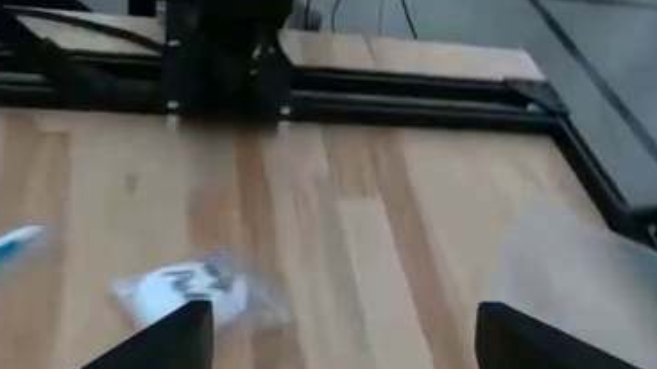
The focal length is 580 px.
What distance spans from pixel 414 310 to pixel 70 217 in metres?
0.280

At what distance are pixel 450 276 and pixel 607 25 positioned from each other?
307.7 cm

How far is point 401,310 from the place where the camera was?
17.83 inches

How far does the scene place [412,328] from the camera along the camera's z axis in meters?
0.442

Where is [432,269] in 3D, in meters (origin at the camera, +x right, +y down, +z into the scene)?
(0.086, 0.072, 0.491)

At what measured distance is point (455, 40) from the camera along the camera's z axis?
8.717 feet

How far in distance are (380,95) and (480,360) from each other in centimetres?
55.9

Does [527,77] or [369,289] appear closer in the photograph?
[369,289]

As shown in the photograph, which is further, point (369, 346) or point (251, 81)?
point (251, 81)

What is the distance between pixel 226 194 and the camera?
0.504 meters

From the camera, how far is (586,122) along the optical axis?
7.880ft

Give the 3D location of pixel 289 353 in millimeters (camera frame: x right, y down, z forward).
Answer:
(-28, 119, 403)

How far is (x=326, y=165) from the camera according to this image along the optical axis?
0.560m

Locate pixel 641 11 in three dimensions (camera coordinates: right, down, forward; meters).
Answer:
(1.713, -0.940, 3.371)

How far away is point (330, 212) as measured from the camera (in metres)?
0.514

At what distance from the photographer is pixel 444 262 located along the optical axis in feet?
1.638

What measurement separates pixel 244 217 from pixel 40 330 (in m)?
0.182

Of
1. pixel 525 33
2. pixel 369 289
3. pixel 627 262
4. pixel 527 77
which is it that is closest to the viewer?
pixel 369 289

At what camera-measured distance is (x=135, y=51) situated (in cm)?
62.6

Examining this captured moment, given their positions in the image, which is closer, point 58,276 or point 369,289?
point 58,276

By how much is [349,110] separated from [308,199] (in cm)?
13.2

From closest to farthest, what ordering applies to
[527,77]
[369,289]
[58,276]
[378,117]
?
[58,276], [369,289], [378,117], [527,77]

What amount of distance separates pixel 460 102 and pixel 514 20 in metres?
2.491
